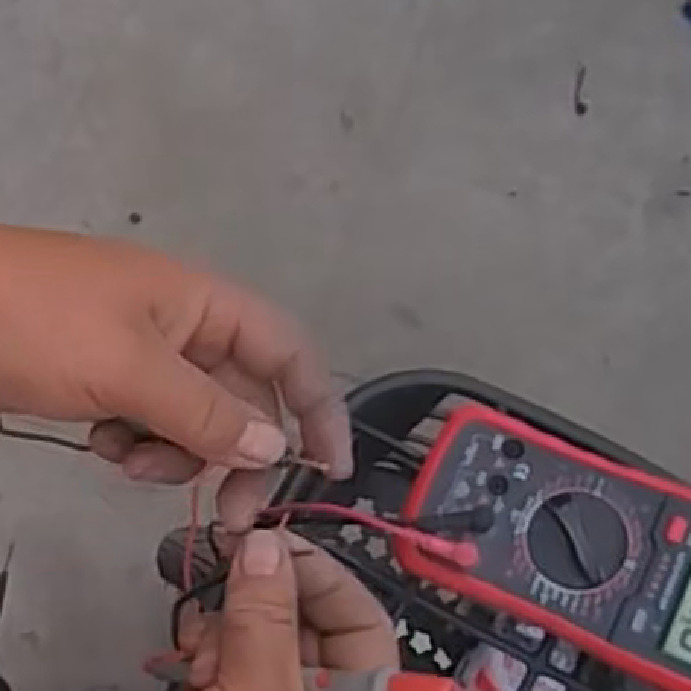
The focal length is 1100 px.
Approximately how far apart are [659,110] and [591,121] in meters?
0.098

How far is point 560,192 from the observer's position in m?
1.513

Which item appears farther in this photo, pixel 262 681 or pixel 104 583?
pixel 104 583

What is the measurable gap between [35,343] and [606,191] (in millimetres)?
1319

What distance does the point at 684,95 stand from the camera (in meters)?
1.602

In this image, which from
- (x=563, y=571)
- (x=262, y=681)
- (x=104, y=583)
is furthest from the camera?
(x=104, y=583)

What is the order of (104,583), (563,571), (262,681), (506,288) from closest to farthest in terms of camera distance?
1. (262,681)
2. (563,571)
3. (104,583)
4. (506,288)

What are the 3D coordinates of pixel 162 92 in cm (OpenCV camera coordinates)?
(-24.7, -33.8, 147.8)

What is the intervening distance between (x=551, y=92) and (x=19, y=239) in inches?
52.25

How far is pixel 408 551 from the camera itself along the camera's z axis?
51.4cm

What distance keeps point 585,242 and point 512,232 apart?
0.096 metres

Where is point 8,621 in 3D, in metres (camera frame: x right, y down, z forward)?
(-0.393, 0.323, 1.226)

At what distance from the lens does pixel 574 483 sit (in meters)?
0.530

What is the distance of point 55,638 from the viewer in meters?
1.245

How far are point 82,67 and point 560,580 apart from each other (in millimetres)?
1175

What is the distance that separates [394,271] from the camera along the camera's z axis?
140.7 centimetres

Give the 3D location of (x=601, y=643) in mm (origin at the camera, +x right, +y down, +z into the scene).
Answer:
(116, 137, 510)

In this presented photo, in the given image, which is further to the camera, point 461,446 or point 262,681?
point 461,446

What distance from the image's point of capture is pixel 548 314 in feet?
4.583

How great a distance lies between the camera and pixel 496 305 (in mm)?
1397

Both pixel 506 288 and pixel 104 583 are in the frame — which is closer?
pixel 104 583

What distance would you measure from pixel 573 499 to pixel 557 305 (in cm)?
90.0

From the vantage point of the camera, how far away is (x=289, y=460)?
1.108 ft
